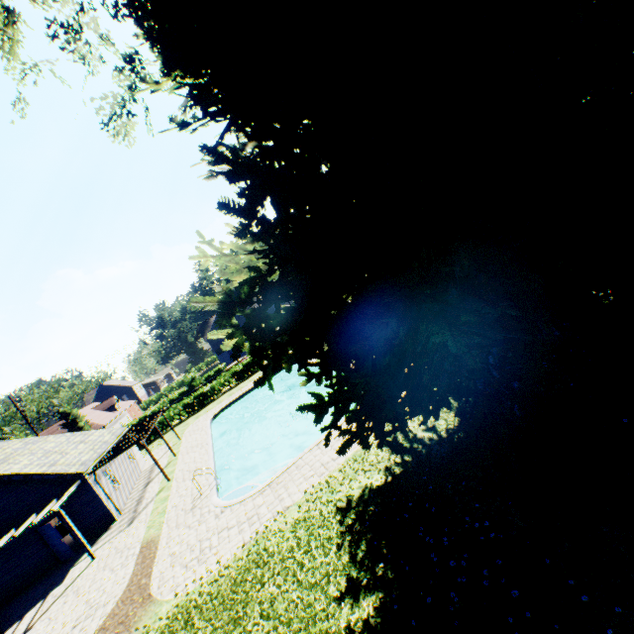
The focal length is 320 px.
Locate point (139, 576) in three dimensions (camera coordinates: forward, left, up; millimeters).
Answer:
(11641, 6530, -9513)

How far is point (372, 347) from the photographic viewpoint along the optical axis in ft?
26.7

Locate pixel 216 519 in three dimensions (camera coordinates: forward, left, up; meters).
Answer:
(12.27, 3.89, -7.84)

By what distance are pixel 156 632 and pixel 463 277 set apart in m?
11.9

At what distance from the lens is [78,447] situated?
21281 millimetres

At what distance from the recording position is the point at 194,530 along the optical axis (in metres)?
12.4

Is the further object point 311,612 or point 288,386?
point 288,386

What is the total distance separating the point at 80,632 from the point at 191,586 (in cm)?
477

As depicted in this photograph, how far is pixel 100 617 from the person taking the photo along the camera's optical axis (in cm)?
1061

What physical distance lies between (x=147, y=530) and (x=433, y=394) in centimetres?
1584

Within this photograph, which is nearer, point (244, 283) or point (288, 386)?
point (244, 283)

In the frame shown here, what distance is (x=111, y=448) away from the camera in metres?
21.9

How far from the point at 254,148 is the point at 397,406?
738 cm

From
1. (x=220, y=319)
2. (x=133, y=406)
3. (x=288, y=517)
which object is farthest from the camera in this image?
(x=133, y=406)

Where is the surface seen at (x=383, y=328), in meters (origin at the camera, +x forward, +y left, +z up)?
(6.84, -1.44, -0.25)

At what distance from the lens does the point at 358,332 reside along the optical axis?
6750mm

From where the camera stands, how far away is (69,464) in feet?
60.3

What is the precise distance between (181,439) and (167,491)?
36.6 ft

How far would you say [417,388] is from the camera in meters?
6.12

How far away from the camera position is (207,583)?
9.23m

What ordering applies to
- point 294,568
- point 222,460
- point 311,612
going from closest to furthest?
point 311,612, point 294,568, point 222,460

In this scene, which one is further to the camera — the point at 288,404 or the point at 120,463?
the point at 288,404

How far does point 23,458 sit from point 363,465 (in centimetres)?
2069
